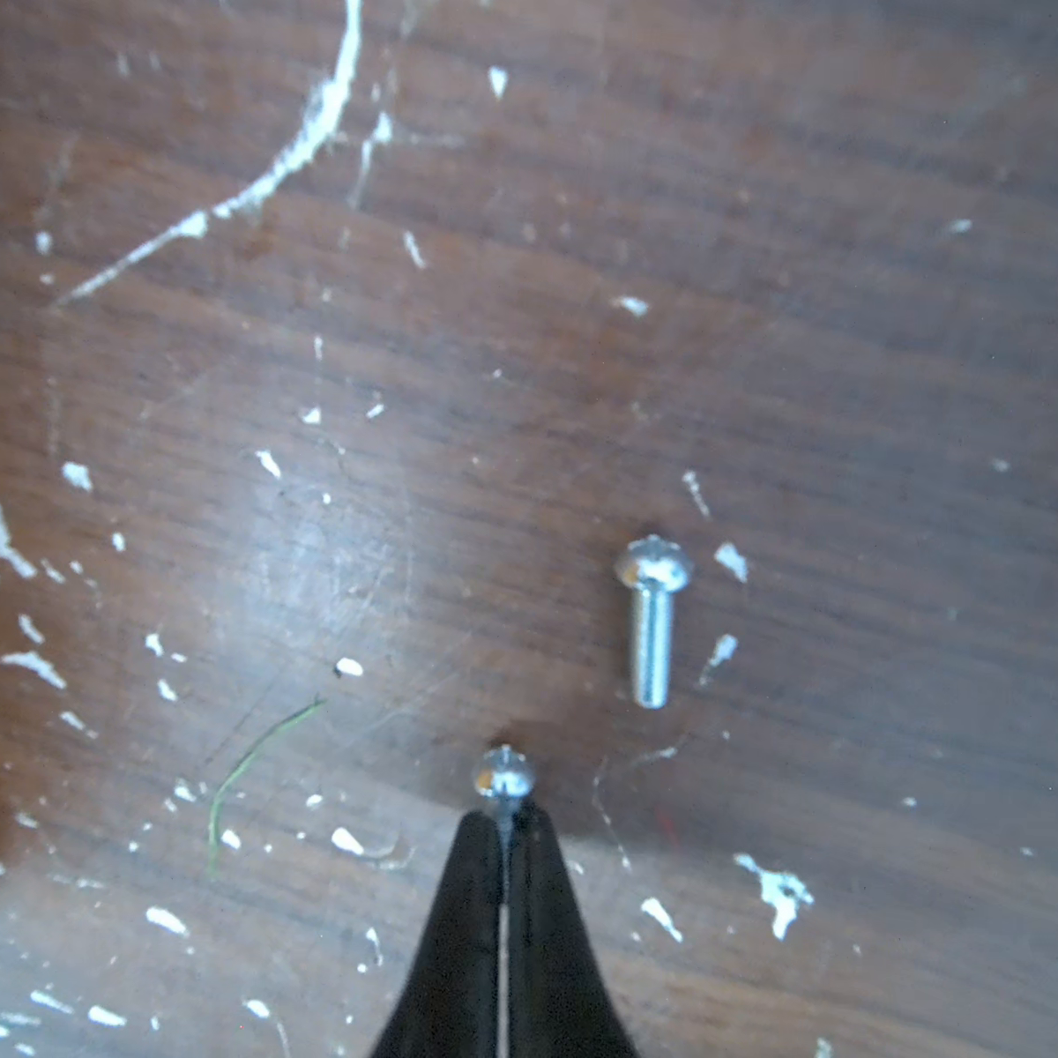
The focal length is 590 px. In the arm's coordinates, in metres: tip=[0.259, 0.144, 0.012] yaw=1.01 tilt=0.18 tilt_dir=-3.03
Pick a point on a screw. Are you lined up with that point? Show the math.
Screw: at (652, 567)
Going straight down, the gripper lands at: (499, 820)
Error right in the picture ≈ 0.021 m
Error up in the picture ≈ 0.047 m
Picture right, in the arm's axes = (cos(yaw), sin(yaw)) = (cos(1.01), sin(1.01)) = (0.532, 0.847)
Picture up, in the arm's axes = (-sin(yaw), cos(yaw)) = (-0.847, 0.532)
Move = error right × picture right + error up × picture up = 0.021 × (0.532, 0.847) + 0.047 × (-0.847, 0.532) = (-0.029, 0.043) m
New position = tip + move = (0.259, 0.144) + (-0.029, 0.043) = (0.230, 0.187) m
Length of the move = √((-0.029)² + 0.043²) = 0.052 m
Lined up (within 0.02 m)? 0.052 ≥ 0.02, so no
